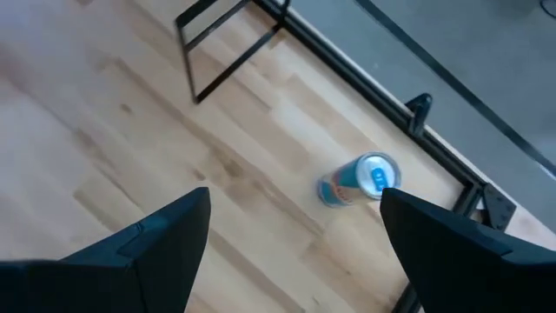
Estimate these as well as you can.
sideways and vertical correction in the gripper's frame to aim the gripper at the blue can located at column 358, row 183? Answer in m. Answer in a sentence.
The sideways and vertical offset from the gripper's axis to the blue can located at column 358, row 183 is 0.076 m right and 0.080 m down.
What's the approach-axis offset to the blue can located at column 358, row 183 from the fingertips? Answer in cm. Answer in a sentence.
The forward distance from the fingertips along the approach axis to the blue can located at column 358, row 183 is 17.8 cm.
